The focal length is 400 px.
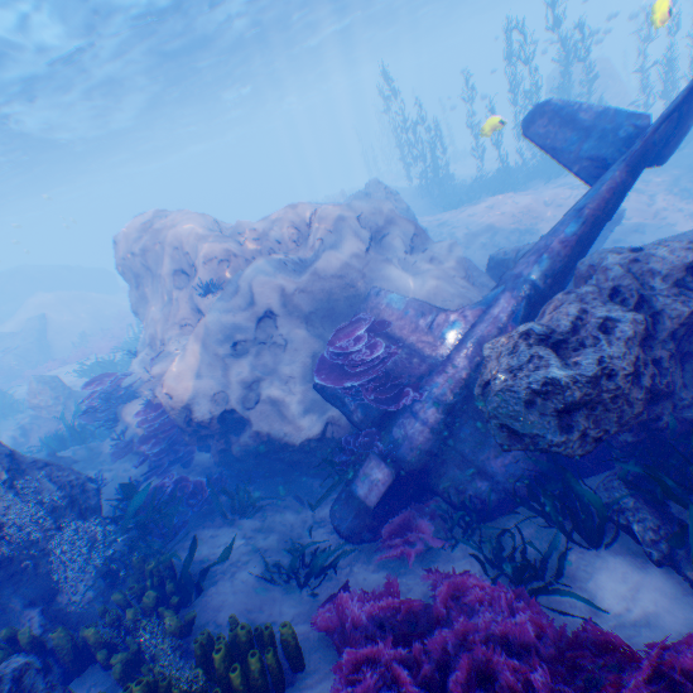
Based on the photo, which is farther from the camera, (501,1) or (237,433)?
(501,1)

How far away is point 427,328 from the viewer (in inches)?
296

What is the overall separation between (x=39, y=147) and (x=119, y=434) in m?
30.3

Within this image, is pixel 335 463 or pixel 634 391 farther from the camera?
pixel 335 463

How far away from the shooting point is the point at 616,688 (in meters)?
2.91

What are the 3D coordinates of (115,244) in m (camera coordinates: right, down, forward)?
(-7.95, -3.48, 14.54)

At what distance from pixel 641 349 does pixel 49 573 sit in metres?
8.98

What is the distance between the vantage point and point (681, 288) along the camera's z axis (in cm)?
497

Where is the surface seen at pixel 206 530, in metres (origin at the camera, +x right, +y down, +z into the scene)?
(-2.78, 3.70, 7.99)

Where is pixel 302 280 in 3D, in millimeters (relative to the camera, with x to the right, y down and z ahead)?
(-993, -1483, 9463)

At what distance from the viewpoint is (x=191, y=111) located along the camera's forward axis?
38.8 meters

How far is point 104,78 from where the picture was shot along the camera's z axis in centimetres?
2333

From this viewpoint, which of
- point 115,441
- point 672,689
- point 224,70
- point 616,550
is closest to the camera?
point 672,689

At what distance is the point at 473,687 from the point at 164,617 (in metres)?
4.33

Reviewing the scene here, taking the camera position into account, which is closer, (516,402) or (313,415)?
(516,402)

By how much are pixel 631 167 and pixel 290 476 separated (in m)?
9.52

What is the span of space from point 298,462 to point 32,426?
12718 mm

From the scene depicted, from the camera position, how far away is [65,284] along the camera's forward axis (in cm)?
3922

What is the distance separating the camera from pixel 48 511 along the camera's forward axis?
6324 mm

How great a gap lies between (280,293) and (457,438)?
5.10 metres

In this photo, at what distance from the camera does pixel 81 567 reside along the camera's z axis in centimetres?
642

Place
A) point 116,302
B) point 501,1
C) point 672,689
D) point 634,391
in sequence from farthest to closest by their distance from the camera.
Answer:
point 501,1
point 116,302
point 634,391
point 672,689

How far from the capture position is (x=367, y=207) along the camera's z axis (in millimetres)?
10469
